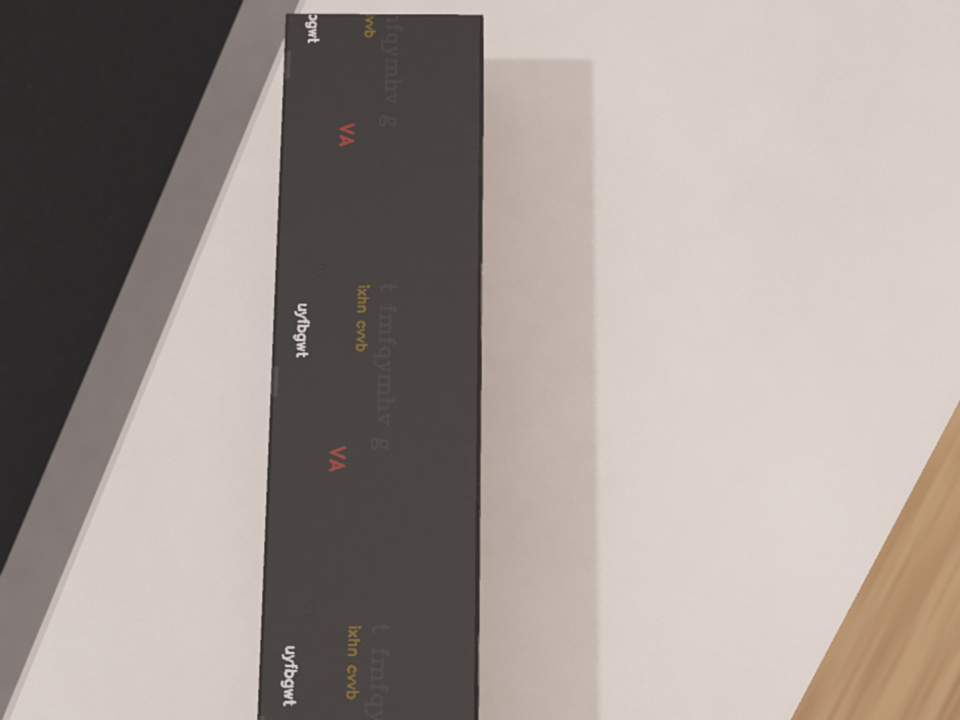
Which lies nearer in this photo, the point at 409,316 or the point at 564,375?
the point at 409,316

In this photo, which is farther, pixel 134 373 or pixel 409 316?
pixel 134 373

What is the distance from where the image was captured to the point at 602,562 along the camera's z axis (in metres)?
0.379

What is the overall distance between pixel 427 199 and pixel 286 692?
0.104 m

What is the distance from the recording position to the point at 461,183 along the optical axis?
0.362m

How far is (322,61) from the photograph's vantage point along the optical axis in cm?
36.9

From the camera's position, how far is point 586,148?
0.404m

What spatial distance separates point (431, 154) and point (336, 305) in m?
0.038

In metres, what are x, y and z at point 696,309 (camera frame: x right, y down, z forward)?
(0.049, -0.011, 0.394)

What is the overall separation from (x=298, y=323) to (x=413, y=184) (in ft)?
0.124

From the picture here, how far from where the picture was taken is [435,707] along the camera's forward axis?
1.096 feet

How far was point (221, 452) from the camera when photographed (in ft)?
1.267

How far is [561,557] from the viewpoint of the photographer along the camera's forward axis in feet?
1.245

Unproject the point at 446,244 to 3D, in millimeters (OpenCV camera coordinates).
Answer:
(-7, -24, 359)

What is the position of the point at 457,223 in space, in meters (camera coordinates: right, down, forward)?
(-0.005, -0.028, 0.360)

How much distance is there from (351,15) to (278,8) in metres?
0.862

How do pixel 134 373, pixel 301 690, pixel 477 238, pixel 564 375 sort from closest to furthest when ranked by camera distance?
pixel 301 690, pixel 477 238, pixel 564 375, pixel 134 373

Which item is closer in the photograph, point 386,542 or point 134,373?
point 386,542

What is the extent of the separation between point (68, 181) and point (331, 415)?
2.252 ft

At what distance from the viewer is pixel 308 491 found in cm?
34.5

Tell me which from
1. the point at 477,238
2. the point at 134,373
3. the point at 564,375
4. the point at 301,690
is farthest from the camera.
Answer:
the point at 134,373

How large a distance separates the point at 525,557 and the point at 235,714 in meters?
0.070

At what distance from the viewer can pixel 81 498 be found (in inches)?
44.09
